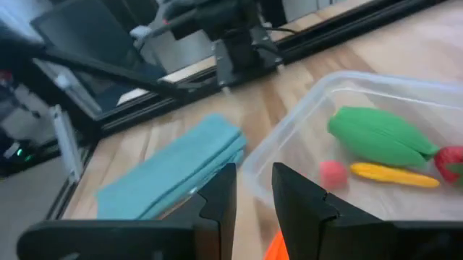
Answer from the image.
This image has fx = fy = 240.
> 6.1 centimetres forward along the gripper axis — would that still leave it short of the green fruit at (377, 134)? (yes/no)
yes
> would 3 centimetres of forward travel leave the gripper short of the red strawberry at (449, 155)
(yes/no)
yes
> I need to line up with the red strawberry at (449, 155). How far sideways, in cm? Digits only. Use signs: + is right.
+16.6
